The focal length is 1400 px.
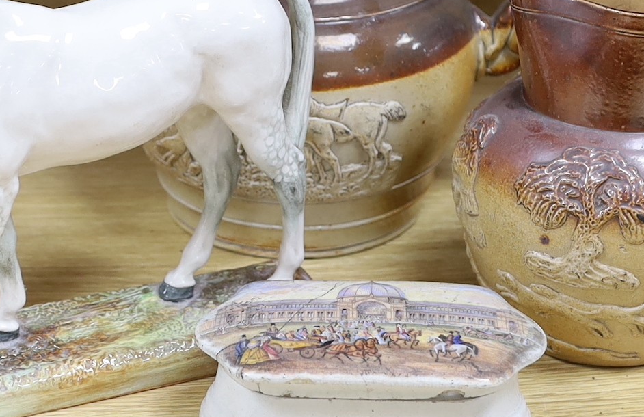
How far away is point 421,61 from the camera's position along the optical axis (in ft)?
2.46

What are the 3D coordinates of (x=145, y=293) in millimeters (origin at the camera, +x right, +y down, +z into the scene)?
(-90, 44, 717)

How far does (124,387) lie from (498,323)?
0.18 m

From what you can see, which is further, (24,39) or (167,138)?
(167,138)

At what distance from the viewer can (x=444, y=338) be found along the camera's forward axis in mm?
624

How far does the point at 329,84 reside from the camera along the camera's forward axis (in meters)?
0.73

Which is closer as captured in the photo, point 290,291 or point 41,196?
point 290,291

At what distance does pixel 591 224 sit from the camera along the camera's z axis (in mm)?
646

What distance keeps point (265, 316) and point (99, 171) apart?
11.8 inches

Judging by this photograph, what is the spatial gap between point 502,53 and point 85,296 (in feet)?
0.91

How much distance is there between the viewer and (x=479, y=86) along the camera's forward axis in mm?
1021

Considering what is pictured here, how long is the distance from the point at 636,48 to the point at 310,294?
0.60ft

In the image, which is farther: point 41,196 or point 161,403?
point 41,196

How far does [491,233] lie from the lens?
0.68m

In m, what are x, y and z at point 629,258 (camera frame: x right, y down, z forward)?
(0.14, 0.02, 0.65)

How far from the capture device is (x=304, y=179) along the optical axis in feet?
2.29

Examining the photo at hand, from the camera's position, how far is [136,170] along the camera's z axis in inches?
35.7

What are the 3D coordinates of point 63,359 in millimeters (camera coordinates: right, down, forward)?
(-122, 72, 662)

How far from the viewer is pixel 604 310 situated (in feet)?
2.20

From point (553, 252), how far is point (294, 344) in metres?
0.13

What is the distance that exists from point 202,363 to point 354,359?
0.35 feet
